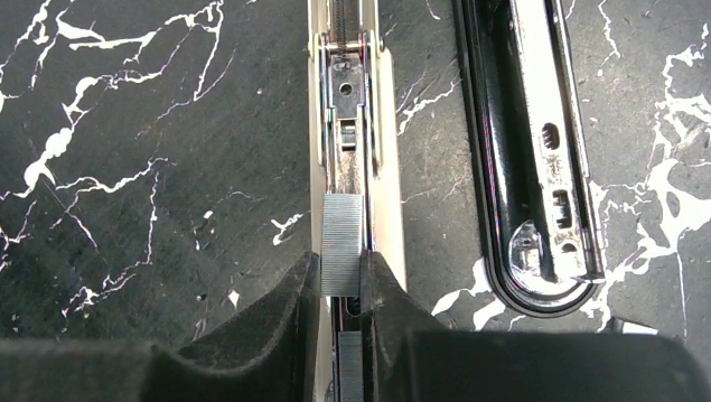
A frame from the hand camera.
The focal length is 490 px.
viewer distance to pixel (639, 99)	179 mm.
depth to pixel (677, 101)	178 mm.
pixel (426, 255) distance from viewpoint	186 mm.
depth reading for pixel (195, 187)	195 mm.
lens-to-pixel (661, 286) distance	177 mm.
